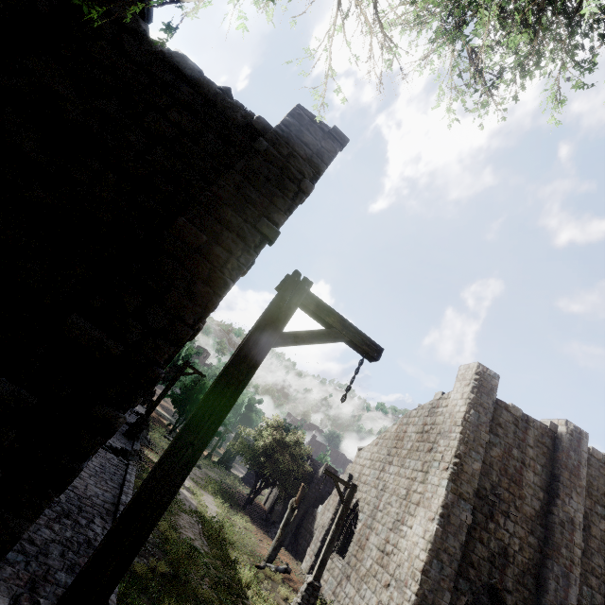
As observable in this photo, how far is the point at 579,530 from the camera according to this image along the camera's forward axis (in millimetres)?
12711

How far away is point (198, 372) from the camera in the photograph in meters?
18.3

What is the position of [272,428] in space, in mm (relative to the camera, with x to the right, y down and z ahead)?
(-2562, 10860, 26031)

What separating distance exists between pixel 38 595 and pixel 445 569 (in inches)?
499

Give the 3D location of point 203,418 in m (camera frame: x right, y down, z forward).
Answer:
(-0.93, 1.09, 2.85)

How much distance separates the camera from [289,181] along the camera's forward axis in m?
5.80

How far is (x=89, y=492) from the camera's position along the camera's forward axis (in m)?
7.68

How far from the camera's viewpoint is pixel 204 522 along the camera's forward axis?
15.0m

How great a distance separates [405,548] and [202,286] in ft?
47.4

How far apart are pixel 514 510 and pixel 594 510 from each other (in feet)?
13.9

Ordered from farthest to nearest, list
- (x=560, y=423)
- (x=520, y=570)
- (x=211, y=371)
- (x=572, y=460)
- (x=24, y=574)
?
(x=211, y=371) > (x=560, y=423) > (x=572, y=460) > (x=520, y=570) > (x=24, y=574)

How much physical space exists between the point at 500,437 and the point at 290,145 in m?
15.4

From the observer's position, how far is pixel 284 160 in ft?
19.2

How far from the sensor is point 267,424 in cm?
2783

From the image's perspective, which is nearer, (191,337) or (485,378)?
(191,337)

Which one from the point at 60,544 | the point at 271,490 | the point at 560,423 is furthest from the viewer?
the point at 271,490

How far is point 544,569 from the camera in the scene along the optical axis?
475 inches

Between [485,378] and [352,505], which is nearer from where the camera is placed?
[485,378]

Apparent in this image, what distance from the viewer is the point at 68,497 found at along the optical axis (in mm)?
6875

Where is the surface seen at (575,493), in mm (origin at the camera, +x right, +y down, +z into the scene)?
(11974, 8405, 13281)

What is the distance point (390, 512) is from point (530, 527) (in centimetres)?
574

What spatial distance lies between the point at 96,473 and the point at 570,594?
17879mm

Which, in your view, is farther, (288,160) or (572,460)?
(572,460)
